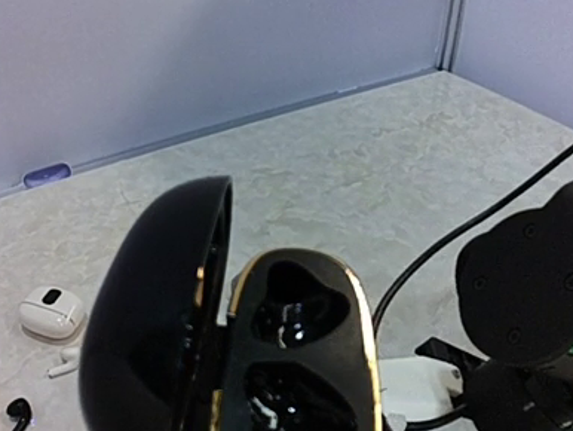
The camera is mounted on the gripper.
**distance from camera to the spot at pixel 3,150? Round it.**
about 21 inches

**Which one is closer up, the small white case located at 51,314 or the black earbud located at 17,413?**
the black earbud

**the depth at the black charging case located at 294,385? Round it.**
about 3 inches

**Please compare the white earbud located at 66,363 and the spot at pixel 132,115 and say which is nearer to the camera.**
the white earbud located at 66,363

**Please determine how far apart the black charging case located at 294,385 and the small white case located at 51,314 are. Round it.**
about 14 inches

**How long would a straight line from the spot at pixel 213,213 to the spot at pixel 132,115 be? Round it.**
about 23 inches

**depth from camera for the spot at pixel 97,271
Round it.**
about 17 inches

